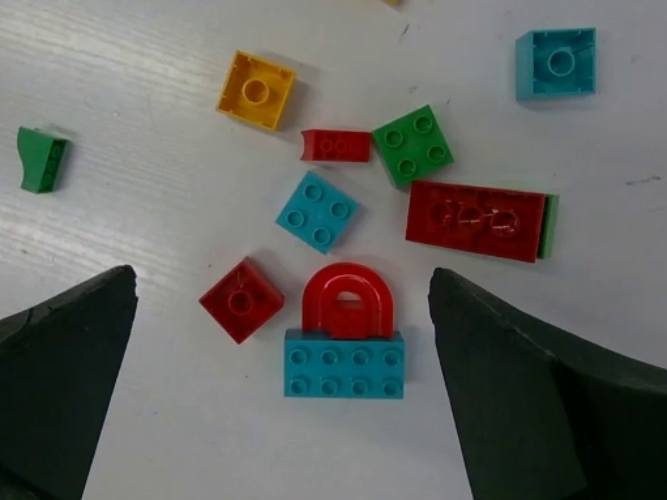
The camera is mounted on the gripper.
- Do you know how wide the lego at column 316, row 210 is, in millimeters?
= 32
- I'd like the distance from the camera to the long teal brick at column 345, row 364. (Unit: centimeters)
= 26.8
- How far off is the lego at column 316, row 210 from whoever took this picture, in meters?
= 0.262
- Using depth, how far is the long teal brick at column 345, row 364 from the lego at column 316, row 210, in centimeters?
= 8.2
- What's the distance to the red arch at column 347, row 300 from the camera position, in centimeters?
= 27.8
